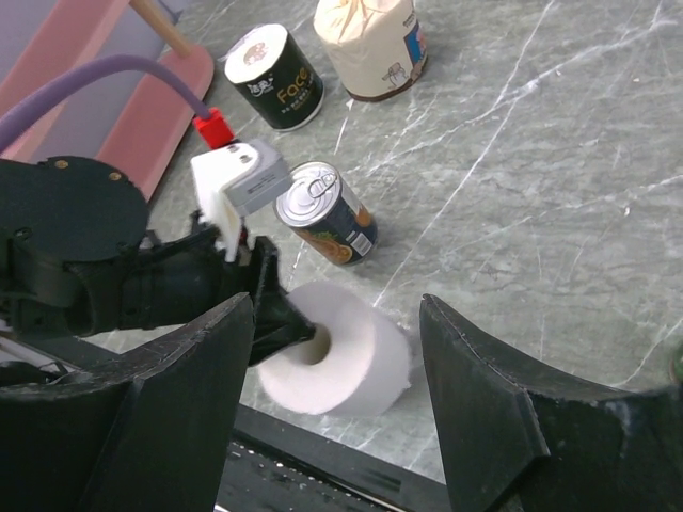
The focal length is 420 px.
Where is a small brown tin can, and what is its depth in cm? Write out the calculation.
Location: (321, 208)
Endpoints: (306, 241), (350, 189)
Size in the image = √((350 - 306)² + (241 - 189)²) = 68 px
Real size ≈ 6.7 cm
Depth = focal length · real size / size in the image = 420 · 6.7 / 68 = 41.4 cm
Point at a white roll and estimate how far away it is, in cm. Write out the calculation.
Location: (349, 372)
Endpoints: (317, 414), (365, 303)
Size in the image = √((365 - 317)² + (414 - 303)²) = 121 px
Real size ≈ 9.6 cm
Depth = focal length · real size / size in the image = 420 · 9.6 / 121 = 33.3 cm
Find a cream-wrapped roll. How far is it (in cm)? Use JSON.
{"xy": [374, 40], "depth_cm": 47.6}
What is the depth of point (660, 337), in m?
0.341
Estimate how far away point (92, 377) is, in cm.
7.7
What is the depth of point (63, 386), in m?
0.069
